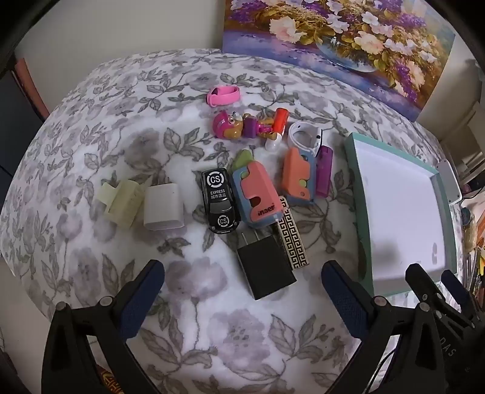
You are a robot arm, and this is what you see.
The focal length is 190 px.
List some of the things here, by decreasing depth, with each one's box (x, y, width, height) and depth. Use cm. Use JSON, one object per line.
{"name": "pink wristband", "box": [206, 86, 35, 21], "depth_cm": 23.8}
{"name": "purple lighter", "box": [316, 145, 17, 53], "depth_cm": 23.0}
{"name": "white wristband", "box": [287, 121, 36, 36], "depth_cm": 22.3}
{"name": "orange and blue toy", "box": [282, 147, 34, 58], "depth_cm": 20.1}
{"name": "black toy car", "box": [201, 168, 39, 66], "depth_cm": 18.4}
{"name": "orange and blue toy", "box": [231, 161, 53, 67], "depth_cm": 17.3}
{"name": "pale yellow plastic object", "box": [97, 180, 48, 49], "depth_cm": 17.3}
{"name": "black power adapter", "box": [237, 232, 59, 68], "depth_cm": 15.8}

